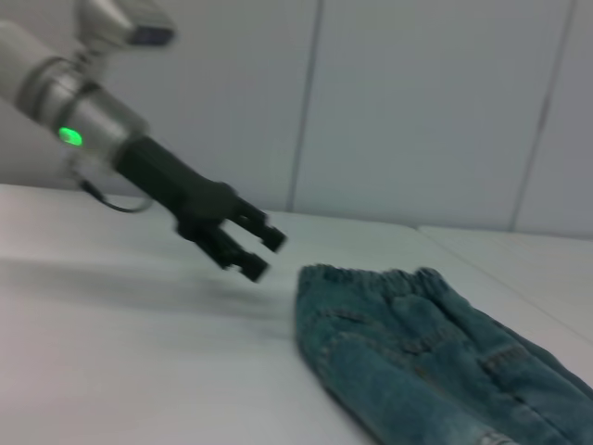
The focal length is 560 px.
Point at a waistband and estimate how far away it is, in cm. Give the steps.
Location: (371, 279)
Endpoints: (298, 279), (445, 281)
Apparent size = √((445 - 298)² + (281 - 279)²) = 147 px
Real size ≈ 12.1 cm
Distance from the camera = focal length · real size / apparent size = 560 · 12.1 / 147 = 46.1 cm
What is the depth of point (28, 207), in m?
0.645
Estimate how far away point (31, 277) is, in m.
0.467
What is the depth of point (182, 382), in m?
0.360
